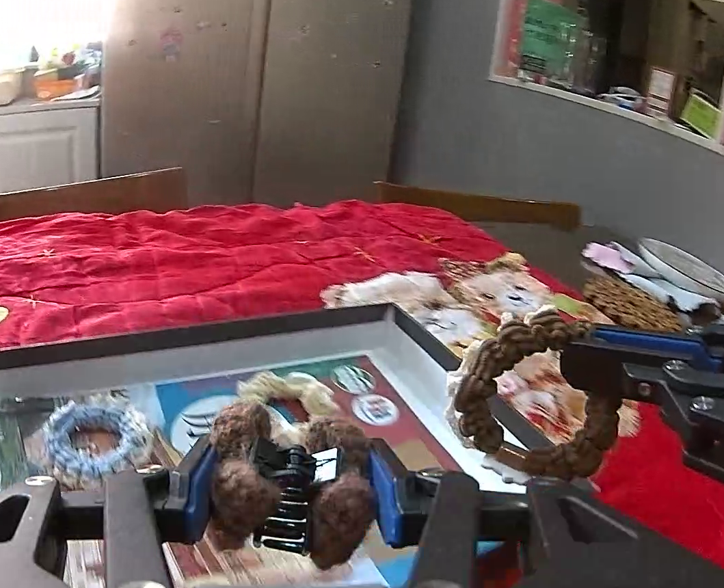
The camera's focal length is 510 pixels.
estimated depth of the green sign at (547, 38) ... 1163 mm
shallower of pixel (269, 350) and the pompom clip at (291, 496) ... the pompom clip at (291, 496)
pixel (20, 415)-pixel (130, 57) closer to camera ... pixel (20, 415)
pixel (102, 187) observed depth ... 701 mm
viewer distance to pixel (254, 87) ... 1358 mm
